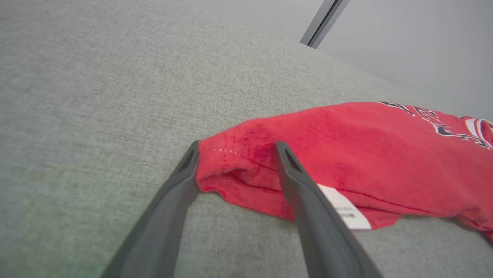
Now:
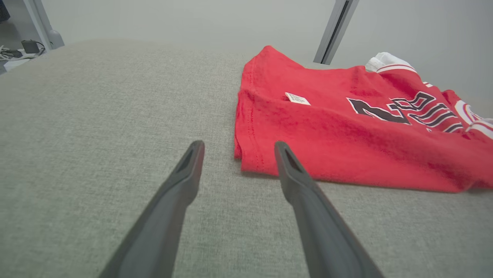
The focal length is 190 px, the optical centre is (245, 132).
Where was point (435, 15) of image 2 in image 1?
[430, 20]
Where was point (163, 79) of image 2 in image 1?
[83, 25]
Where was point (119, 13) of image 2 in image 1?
out of view
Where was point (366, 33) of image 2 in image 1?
[360, 24]
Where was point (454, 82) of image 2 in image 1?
[425, 92]
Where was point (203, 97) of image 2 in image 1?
[144, 66]
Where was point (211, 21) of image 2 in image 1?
out of view
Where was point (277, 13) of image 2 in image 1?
out of view
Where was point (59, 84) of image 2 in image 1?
out of view
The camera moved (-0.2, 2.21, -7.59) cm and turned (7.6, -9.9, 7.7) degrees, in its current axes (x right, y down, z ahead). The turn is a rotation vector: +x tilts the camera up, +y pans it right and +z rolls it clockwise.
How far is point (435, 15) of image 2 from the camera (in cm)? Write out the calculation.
Match in image 1: (430, 20)
Lens distortion: too large to triangulate
Estimated depth ~ 55.9 cm
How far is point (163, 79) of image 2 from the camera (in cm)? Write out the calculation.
Match in image 1: (83, 25)
Lens distortion: too large to triangulate
Estimated depth ~ 24.8 cm
